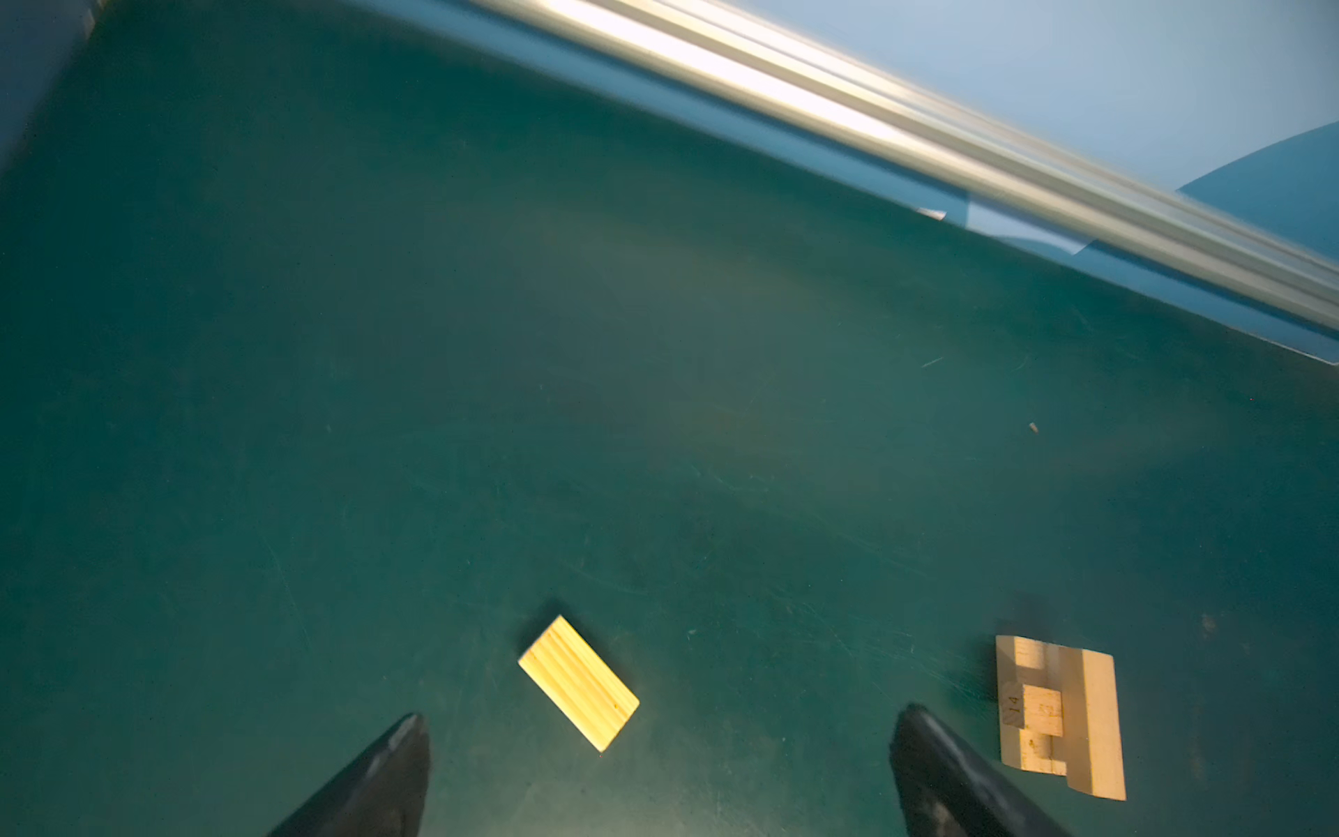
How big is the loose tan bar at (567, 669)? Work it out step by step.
Physical size ≈ 6.0 cm
Opposite edges: (538, 637), (621, 729)
Size in pixels = √((621 - 538)² + (729 - 637)²) = 124 px
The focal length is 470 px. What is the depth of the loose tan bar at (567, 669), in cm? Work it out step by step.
Distance = focal length × physical size / size in pixels = 470 × 6.0 / 124 = 22.7 cm
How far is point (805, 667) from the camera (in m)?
0.28
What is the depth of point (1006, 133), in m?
0.31
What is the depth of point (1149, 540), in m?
0.38
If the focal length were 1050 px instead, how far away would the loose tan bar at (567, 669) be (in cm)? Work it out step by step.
Distance = focal length × physical size / size in pixels = 1050 × 6.0 / 124 = 50.8 cm
